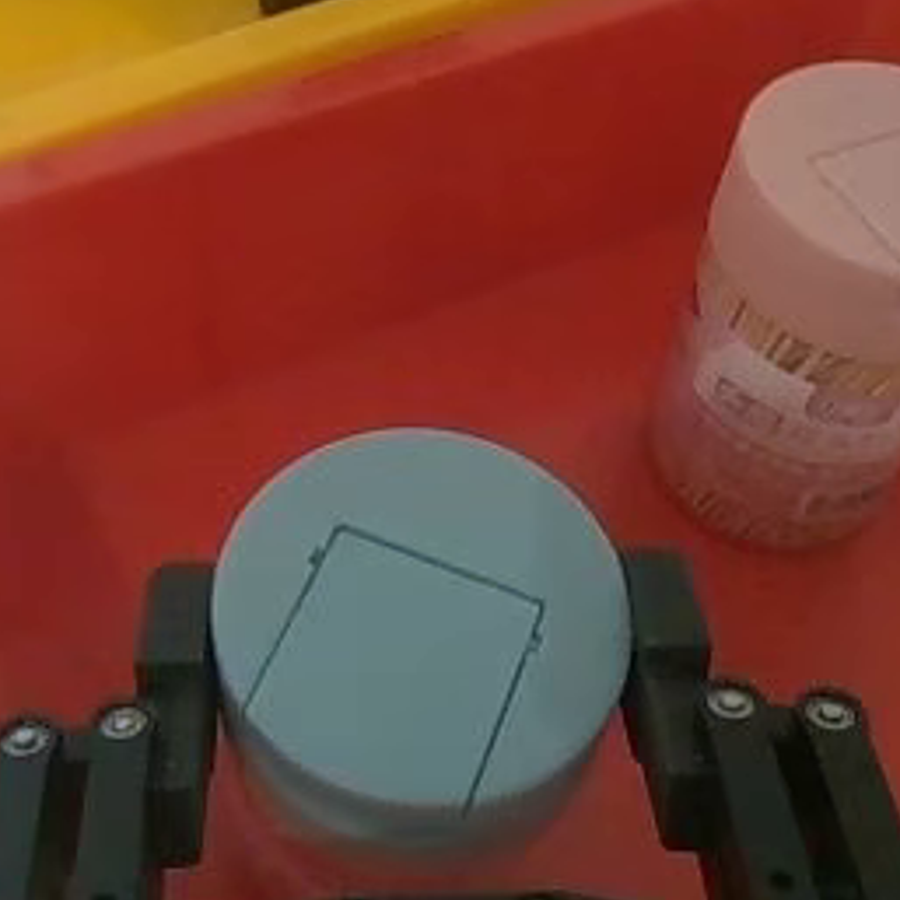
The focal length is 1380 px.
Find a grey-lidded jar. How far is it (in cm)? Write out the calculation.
Position in the image: (379, 737)
Opposite edges: (219, 665), (628, 606)
Size in the image = √((628 - 219)² + (665 - 606)²) = 413 px
True size ≈ 5.0 cm
Depth = focal length × true size / size in the image = 1380 × 5.0 / 413 = 16.7 cm
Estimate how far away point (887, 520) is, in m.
0.263
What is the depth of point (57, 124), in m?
0.227
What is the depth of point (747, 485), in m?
0.244
